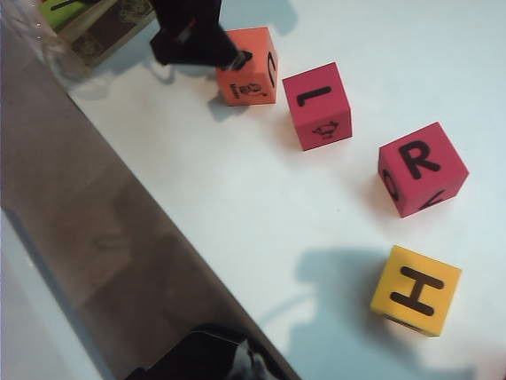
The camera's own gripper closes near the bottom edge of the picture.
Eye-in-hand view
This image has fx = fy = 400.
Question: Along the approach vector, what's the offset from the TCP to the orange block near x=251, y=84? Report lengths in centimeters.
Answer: It's 33.0 centimeters.

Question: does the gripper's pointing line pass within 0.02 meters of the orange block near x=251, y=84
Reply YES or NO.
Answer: NO

